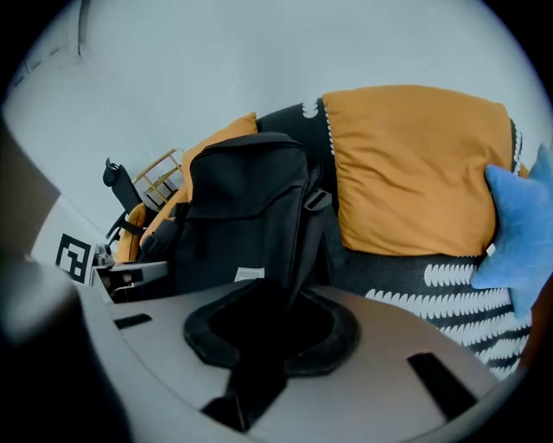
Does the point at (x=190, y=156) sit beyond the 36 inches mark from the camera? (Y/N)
N
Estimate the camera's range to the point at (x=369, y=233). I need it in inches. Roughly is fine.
10 inches
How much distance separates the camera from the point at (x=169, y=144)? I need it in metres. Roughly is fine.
0.77 metres
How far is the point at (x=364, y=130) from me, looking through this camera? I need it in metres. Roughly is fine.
0.21 metres
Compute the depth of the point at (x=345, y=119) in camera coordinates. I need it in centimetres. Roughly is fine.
23 centimetres
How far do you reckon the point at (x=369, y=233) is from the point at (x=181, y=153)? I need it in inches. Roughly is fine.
48 inches
